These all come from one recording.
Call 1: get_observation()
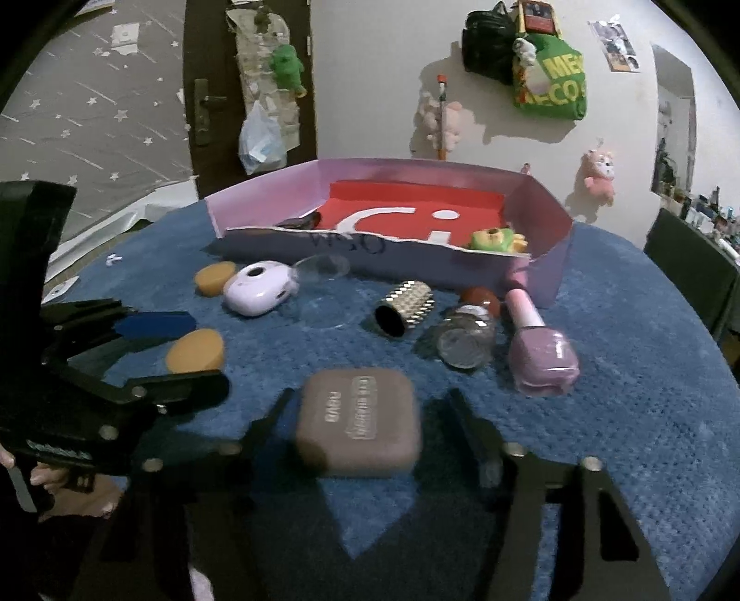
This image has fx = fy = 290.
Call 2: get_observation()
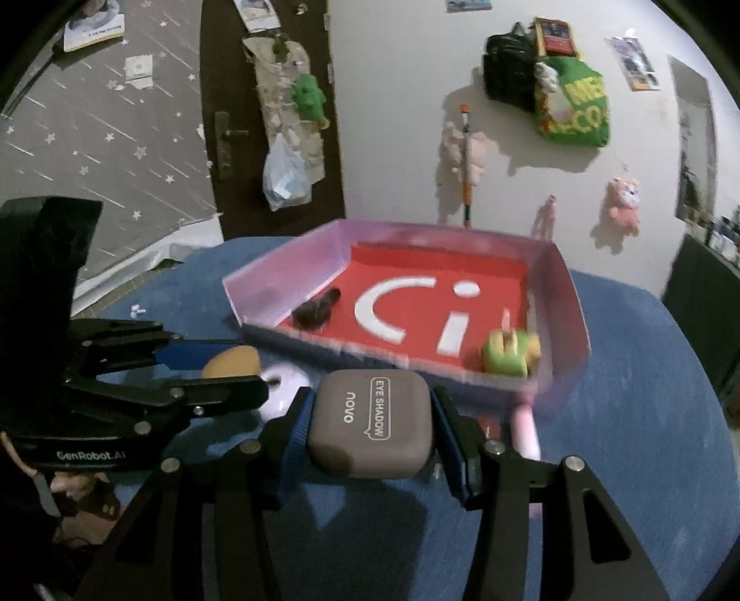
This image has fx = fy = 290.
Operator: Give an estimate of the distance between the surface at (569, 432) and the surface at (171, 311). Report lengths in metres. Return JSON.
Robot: {"estimate_m": 0.509}
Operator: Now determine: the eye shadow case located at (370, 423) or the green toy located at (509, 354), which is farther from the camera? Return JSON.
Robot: {"estimate": "green toy"}
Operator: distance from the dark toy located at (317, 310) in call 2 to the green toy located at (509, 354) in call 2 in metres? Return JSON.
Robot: {"estimate_m": 0.184}
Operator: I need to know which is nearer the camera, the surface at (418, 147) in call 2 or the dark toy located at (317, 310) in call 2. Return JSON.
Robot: {"estimate": "dark toy located at (317, 310) in call 2"}
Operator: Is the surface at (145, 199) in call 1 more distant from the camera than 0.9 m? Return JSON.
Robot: {"estimate": false}
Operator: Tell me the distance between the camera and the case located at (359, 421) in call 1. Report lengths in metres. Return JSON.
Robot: {"estimate_m": 0.100}
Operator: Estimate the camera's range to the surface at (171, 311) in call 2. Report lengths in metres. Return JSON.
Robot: {"estimate_m": 0.364}
